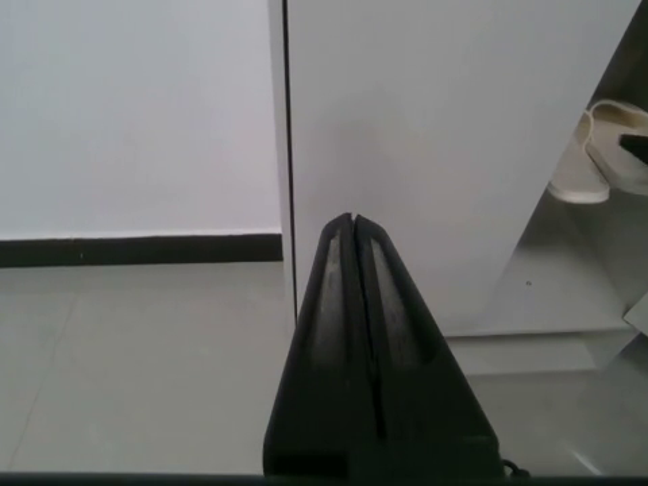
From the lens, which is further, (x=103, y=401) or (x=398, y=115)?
(x=103, y=401)

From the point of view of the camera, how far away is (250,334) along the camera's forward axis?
2.324 feet

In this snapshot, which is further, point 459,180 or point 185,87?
point 185,87

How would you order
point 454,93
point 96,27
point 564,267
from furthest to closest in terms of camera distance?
point 564,267, point 96,27, point 454,93

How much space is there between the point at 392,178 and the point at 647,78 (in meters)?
0.439

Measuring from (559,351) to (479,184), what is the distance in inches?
17.90

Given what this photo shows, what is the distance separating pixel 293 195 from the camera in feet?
1.237

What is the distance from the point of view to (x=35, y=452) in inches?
22.89

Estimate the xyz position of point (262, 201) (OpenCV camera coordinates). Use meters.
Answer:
(-0.098, -0.064, 0.693)

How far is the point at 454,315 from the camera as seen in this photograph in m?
0.535

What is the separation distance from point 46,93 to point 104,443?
475 millimetres

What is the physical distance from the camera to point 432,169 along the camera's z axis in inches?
14.55

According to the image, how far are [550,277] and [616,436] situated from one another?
0.852 ft

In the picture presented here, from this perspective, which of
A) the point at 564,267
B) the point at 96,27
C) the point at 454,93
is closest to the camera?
the point at 454,93

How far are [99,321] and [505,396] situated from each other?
65.6 centimetres

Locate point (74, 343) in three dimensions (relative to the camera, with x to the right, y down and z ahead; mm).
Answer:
(-396, 160, 682)

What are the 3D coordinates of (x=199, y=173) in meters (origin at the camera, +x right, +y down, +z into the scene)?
(-0.186, -0.103, 0.650)

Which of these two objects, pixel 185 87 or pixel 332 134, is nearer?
pixel 332 134

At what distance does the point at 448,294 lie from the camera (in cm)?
50.3

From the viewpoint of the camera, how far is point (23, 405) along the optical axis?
620 mm

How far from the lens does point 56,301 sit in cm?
72.6

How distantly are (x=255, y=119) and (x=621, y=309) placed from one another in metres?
0.566

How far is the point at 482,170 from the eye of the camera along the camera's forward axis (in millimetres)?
376
